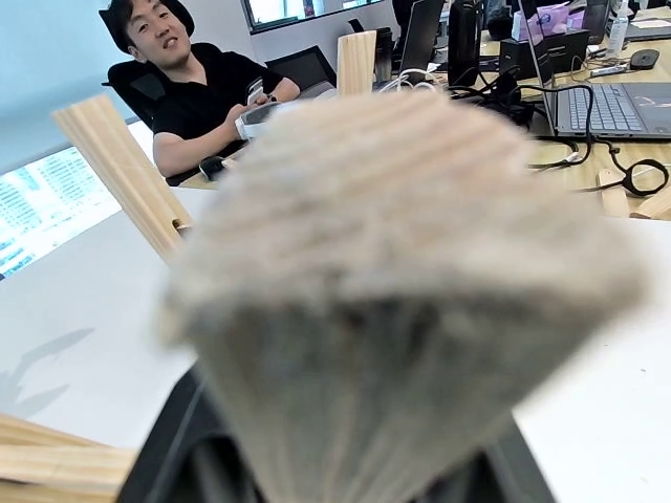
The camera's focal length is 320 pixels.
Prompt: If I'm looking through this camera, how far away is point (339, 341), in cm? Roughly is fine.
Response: Point (339, 341) sits about 5 centimeters away.

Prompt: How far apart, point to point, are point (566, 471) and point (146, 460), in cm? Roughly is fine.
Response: approx 23 centimeters

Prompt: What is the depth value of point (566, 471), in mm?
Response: It's roughly 187 millimeters from the lens.

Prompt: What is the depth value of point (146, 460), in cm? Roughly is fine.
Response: Maybe 5 centimeters.

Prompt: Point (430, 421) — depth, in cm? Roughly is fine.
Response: Estimated at 5 centimeters.

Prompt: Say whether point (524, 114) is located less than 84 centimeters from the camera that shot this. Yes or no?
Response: Yes

